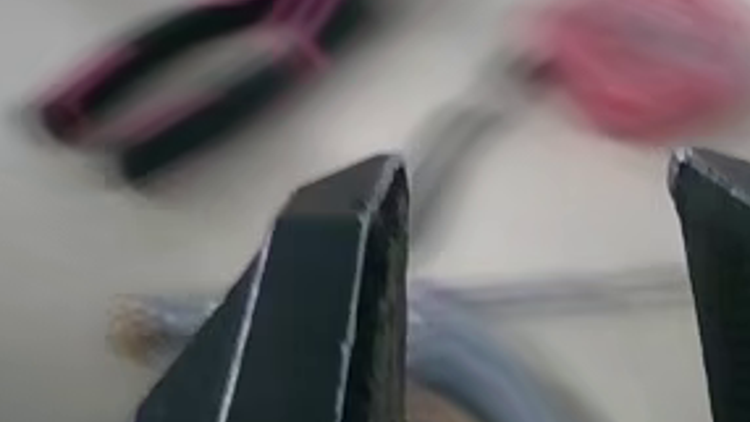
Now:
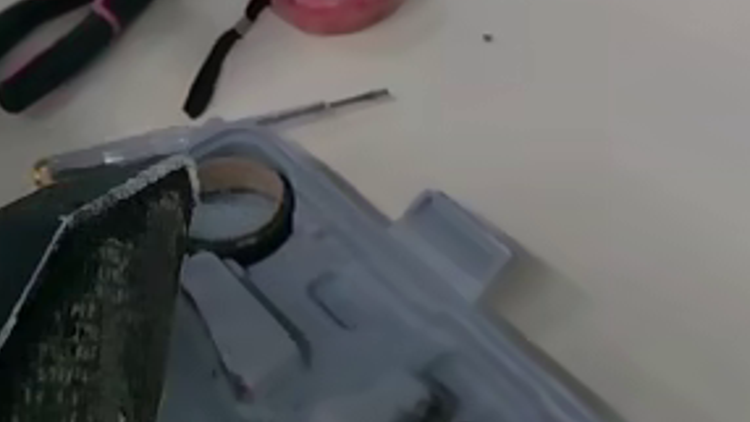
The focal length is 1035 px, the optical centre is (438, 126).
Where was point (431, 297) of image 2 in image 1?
out of view
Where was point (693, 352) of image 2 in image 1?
out of view
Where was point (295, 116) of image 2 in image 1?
[560, 300]
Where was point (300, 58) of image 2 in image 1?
[584, 182]
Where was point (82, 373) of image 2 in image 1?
on the gripper
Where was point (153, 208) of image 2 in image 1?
on the gripper
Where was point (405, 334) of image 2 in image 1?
out of view
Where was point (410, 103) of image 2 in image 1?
out of view
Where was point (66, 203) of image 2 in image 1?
on the gripper
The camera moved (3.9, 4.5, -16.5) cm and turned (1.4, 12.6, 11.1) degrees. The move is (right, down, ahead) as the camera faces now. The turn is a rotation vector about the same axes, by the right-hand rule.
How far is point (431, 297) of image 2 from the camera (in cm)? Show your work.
Match in image 1: out of view, so can't triangulate
Depth: about 29.7 cm
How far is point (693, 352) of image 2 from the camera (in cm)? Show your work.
Match in image 1: out of view, so can't triangulate
Depth: about 29.5 cm
